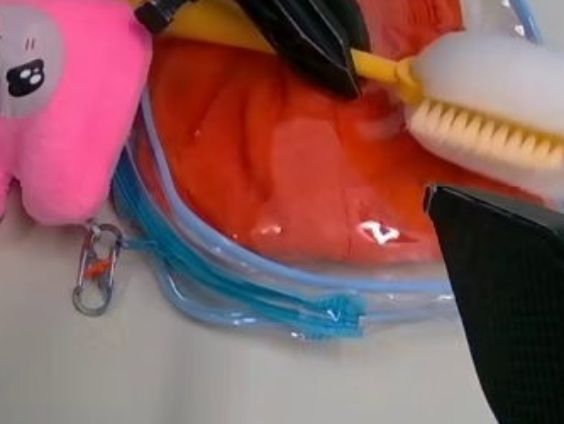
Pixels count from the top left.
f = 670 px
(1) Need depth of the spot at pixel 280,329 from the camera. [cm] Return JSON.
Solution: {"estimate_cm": 23.7}
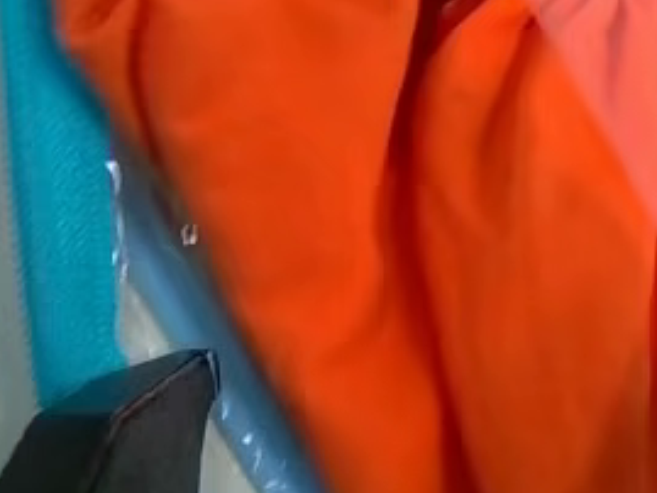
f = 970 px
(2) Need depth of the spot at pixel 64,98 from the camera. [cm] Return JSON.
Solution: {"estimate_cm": 10.1}
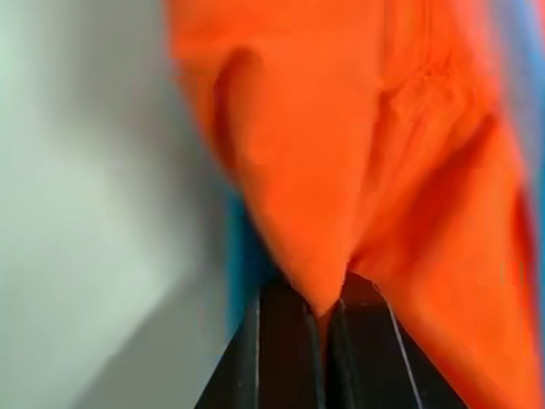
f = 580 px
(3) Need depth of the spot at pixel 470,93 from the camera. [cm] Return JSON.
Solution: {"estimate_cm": 12.8}
